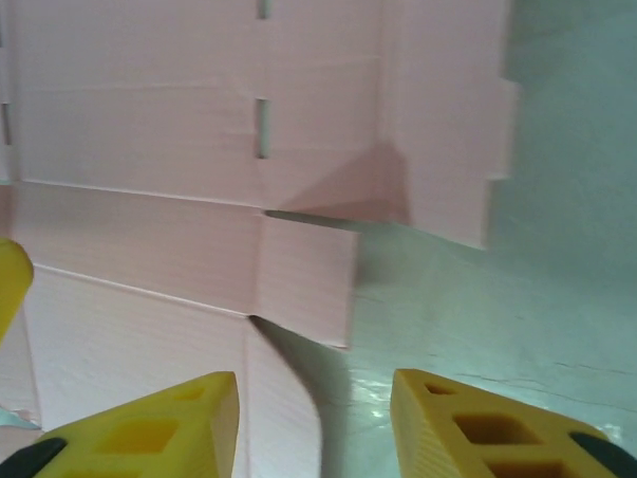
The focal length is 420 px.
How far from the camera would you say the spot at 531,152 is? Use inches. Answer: 4.5 inches.
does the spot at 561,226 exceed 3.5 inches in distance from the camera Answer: Yes.
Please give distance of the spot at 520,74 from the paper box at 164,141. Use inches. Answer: 4.9 inches.
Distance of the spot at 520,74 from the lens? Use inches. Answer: 4.4 inches.
